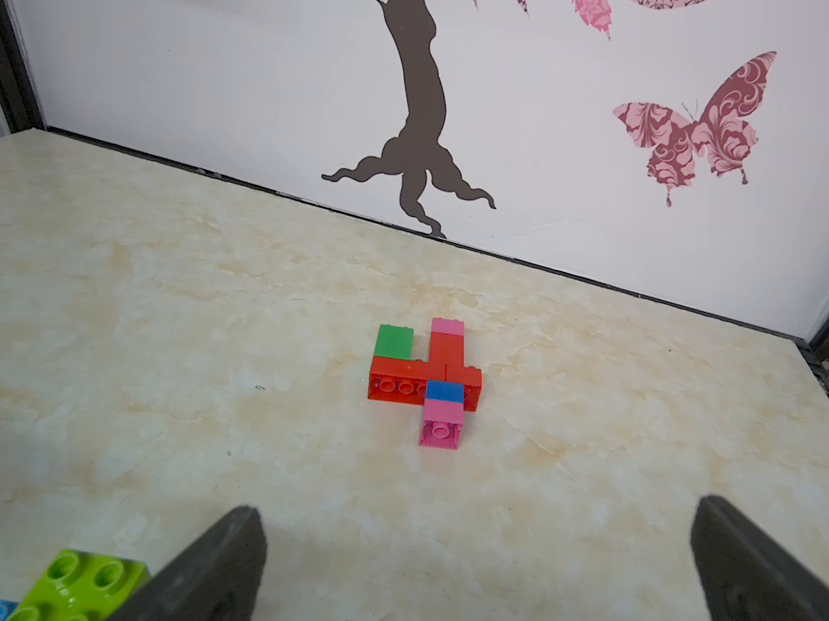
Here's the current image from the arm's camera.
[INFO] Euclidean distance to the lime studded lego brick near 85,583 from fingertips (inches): 6.6
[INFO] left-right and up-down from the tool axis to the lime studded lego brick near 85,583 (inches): left: 5.6, down: 3.1
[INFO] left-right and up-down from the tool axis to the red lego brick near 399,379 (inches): left: 2.8, down: 6.3
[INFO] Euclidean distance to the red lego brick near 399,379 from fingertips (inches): 11.8
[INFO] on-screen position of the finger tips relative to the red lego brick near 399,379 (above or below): below
